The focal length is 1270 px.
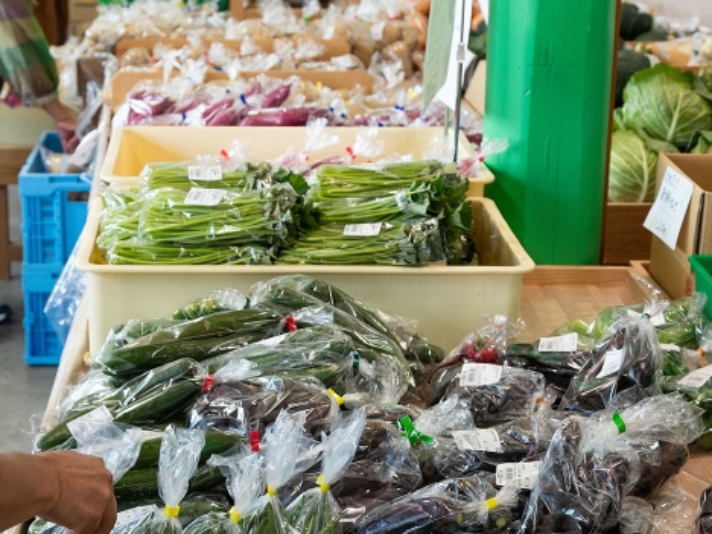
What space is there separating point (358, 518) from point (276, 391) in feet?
0.90

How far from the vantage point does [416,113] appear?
12.1 ft

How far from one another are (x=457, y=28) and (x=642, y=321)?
0.87 m

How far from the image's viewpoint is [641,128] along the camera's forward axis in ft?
13.4

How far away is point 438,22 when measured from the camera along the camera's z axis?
2.75 m

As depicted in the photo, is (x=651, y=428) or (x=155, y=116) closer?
(x=651, y=428)

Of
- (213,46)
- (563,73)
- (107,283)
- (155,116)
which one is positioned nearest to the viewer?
(107,283)

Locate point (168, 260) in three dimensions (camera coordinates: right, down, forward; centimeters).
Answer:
(-34, -1, 230)

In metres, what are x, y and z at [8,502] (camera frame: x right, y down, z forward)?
(-0.35, 0.24, 1.26)

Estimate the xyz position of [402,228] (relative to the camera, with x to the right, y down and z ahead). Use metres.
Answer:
(0.08, -0.07, 2.38)

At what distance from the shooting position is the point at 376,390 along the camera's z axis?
6.48 feet

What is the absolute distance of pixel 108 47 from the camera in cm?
500

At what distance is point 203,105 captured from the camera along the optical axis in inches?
144

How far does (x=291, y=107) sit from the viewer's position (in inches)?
144

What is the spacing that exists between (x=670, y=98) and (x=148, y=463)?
2.80 m

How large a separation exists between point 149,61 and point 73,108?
1.43 feet

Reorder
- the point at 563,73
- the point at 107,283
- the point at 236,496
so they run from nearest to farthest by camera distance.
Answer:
the point at 236,496 → the point at 107,283 → the point at 563,73

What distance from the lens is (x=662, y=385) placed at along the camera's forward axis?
2.07 m

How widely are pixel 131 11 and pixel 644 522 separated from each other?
4.25 m

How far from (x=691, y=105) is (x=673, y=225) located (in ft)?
5.01

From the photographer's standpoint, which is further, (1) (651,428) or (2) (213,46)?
(2) (213,46)

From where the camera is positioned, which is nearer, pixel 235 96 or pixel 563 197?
pixel 563 197

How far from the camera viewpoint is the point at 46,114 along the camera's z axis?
5.15m
